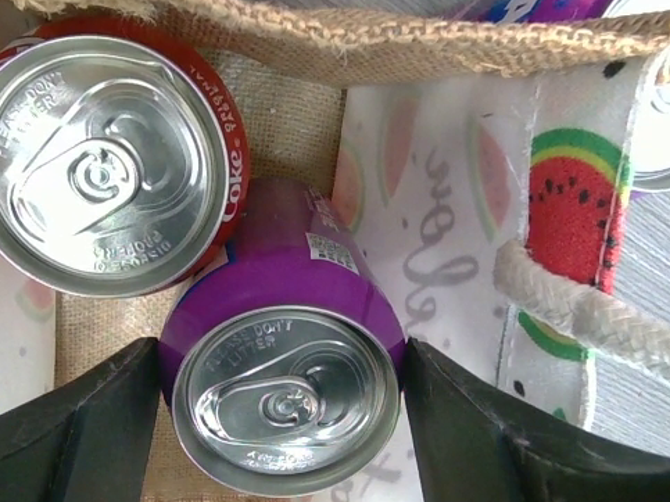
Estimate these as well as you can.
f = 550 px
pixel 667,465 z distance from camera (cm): 7
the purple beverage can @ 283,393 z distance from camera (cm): 13
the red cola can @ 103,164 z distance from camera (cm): 11
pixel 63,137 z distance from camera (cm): 11
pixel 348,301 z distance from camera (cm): 13
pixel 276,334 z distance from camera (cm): 12
